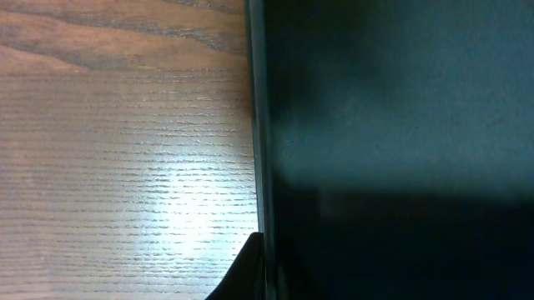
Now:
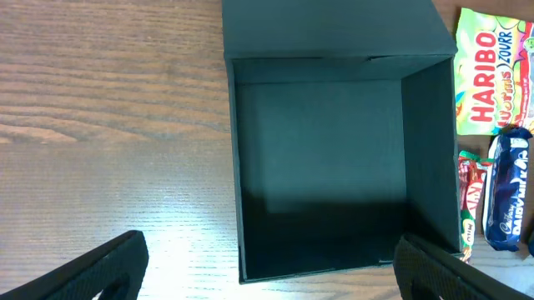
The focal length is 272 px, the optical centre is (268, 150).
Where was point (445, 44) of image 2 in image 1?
out of view
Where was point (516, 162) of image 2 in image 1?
out of view
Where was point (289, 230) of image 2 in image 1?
[355, 247]
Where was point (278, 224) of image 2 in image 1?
[335, 237]
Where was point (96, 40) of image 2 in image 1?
out of view
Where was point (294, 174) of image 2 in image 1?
[374, 145]
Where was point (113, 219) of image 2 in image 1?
[30, 223]
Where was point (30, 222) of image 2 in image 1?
out of view
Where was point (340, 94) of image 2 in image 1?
out of view
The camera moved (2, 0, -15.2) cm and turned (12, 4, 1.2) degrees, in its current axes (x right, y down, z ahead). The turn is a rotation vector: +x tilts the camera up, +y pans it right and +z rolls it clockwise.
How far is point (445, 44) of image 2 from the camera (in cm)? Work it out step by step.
Same point in image 1: out of view, so can't triangulate
Depth by eye ≈ 23.5 cm
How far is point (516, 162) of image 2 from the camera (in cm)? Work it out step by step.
Same point in image 1: out of view, so can't triangulate
Depth by eye ≈ 30.3 cm
